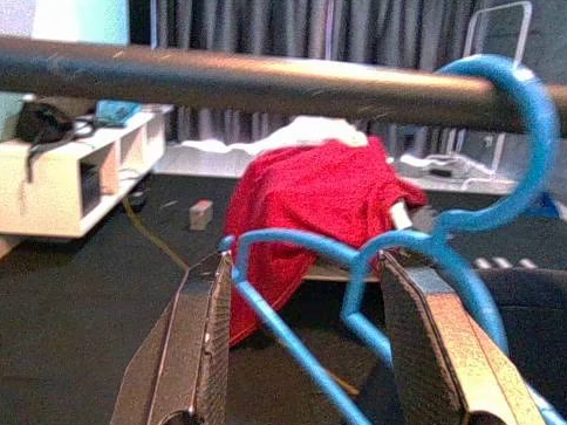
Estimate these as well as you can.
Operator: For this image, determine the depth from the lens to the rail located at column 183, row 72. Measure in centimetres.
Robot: Roughly 14.0 centimetres from the viewpoint.
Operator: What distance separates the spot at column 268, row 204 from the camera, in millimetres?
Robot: Roughly 1391 millimetres.
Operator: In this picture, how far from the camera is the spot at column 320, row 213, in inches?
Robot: The depth is 53.7 inches.
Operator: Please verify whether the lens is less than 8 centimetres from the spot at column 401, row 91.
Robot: no
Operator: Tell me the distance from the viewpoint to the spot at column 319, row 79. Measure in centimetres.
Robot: About 14.4 centimetres.
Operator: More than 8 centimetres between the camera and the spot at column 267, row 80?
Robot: yes
